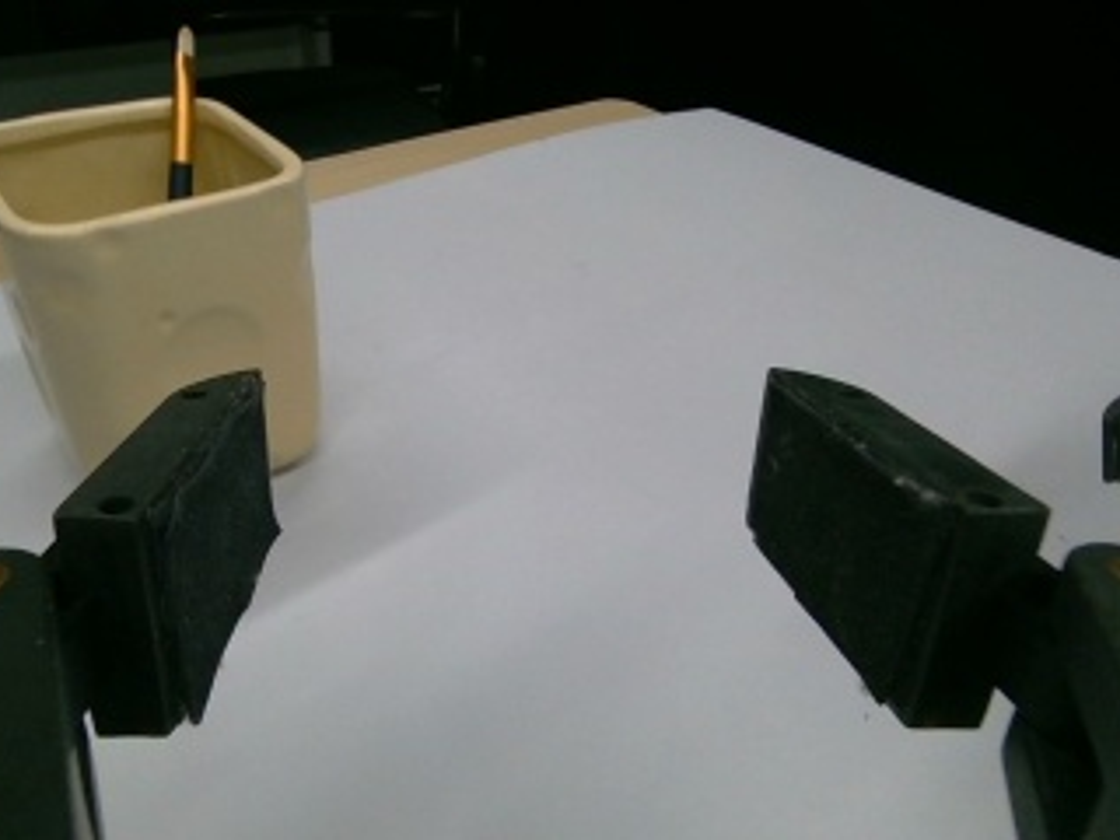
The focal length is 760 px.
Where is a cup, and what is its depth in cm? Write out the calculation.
Location: (159, 288)
Edges: (12, 308), (311, 273)
Span in pixels = √((311 − 12)² + (308 − 273)²) = 301 px
Real span ≈ 8.1 cm
Depth = focal length × real span ÷ span in pixels = 760 × 8.1 ÷ 301 = 20.5 cm
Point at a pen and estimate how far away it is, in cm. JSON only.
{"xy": [183, 85], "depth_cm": 24.6}
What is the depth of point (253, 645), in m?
0.222
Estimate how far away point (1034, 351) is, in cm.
37.1
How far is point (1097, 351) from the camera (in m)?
0.375
